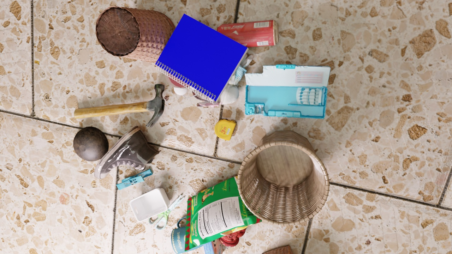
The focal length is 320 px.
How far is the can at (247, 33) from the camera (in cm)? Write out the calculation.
Opposite edges: (216, 30), (277, 26)
Actual span parallel to the image plane: about 16.8 cm
Span in pixels = sqrt((277 - 216)^2 + (30 - 26)^2) = 61 px
Distance from the camera = focal length * actual span / span in pixels = 320 * 16.8 / 61 = 88.1 cm
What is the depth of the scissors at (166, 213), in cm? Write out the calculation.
Opposite edges: (149, 223), (184, 195)
Actual span parallel to the image plane: about 15.5 cm
Span in pixels = sqrt((184 - 149)^2 + (223 - 195)^2) = 45 px
Distance from the camera = focal length * actual span / span in pixels = 320 * 15.5 / 45 = 110.2 cm
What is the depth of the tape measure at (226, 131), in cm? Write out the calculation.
Opposite edges: (227, 119), (220, 138)
Actual span parallel to the image plane: about 6.3 cm
Span in pixels = sqrt((227 - 220)^2 + (138 - 119)^2) = 20 px
Distance from the camera = focal length * actual span / span in pixels = 320 * 6.3 / 20 = 100.8 cm
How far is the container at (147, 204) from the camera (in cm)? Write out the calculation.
Opposite edges: (133, 212), (167, 196)
Actual span parallel to the image plane: about 12.8 cm
Span in pixels = sqrt((167 - 133)^2 + (212 - 196)^2) = 38 px
Distance from the camera = focal length * actual span / span in pixels = 320 * 12.8 / 38 = 107.8 cm
